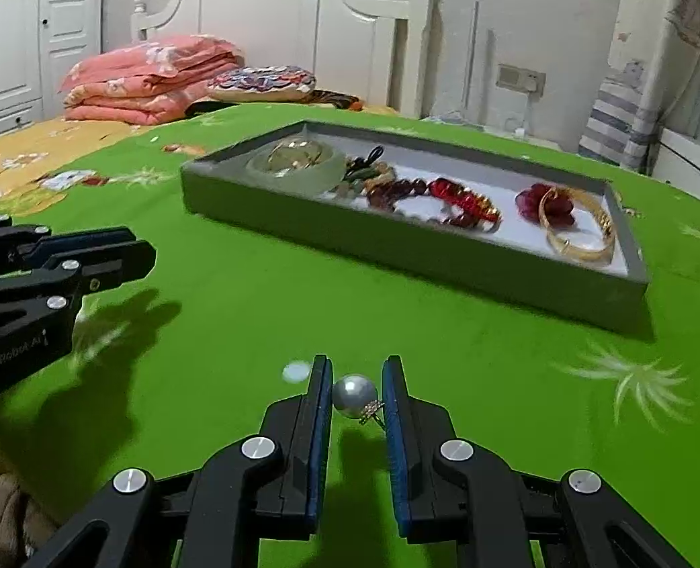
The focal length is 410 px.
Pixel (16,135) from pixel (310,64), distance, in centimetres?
~129.9 centimetres
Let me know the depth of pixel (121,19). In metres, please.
~1.756 metres
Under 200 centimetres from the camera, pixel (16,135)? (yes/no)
yes
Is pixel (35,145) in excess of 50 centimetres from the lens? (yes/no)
yes
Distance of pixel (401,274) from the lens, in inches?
~8.7 inches
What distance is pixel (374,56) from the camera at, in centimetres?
~138.3 centimetres
